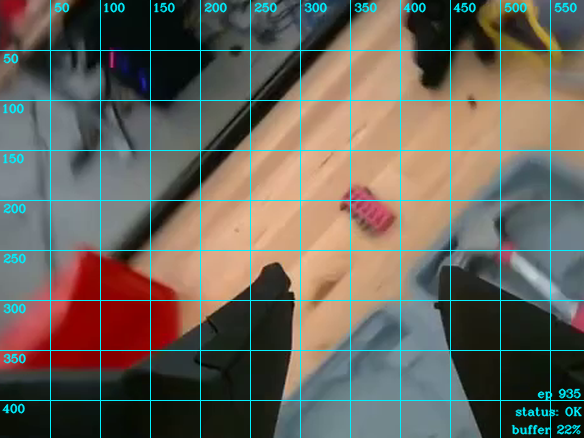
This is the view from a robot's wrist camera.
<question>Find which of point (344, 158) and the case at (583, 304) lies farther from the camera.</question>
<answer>point (344, 158)</answer>
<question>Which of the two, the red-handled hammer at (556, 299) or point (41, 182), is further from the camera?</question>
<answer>point (41, 182)</answer>
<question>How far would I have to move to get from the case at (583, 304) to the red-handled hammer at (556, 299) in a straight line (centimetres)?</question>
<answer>1.3 centimeters</answer>
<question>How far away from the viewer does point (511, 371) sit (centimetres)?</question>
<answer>6.8 centimeters</answer>
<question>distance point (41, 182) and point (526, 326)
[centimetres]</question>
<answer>317.9 centimeters</answer>
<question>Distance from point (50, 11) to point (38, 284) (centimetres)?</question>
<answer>139.1 centimeters</answer>
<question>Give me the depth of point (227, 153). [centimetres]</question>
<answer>47.7 centimeters</answer>
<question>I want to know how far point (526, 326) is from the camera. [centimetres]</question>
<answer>7.0 centimeters</answer>
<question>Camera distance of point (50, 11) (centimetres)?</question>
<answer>213.5 centimeters</answer>
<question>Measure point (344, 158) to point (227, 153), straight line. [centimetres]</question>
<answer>15.9 centimeters</answer>
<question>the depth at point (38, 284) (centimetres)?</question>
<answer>230.7 centimeters</answer>
